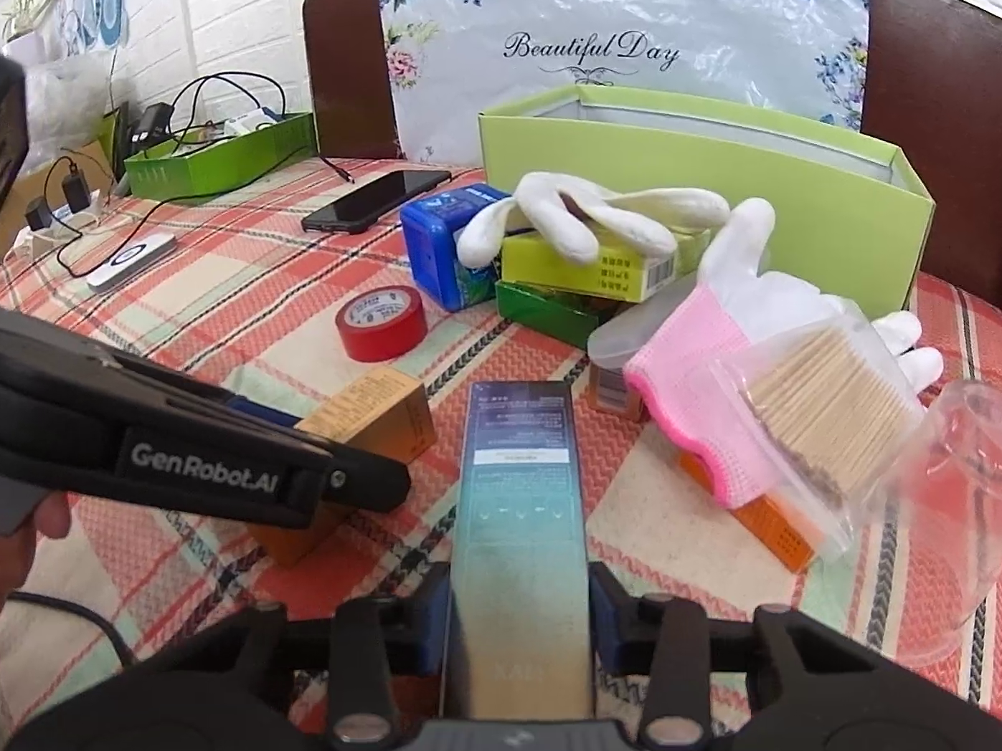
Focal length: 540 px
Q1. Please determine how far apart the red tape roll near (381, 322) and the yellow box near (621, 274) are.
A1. It comes to 12.1 centimeters.

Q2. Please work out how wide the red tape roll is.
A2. 4.4 centimeters, roughly.

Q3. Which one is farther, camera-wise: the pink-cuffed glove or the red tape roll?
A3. The red tape roll lies farther out.

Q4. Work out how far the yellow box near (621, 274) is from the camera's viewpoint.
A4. About 19.6 centimeters.

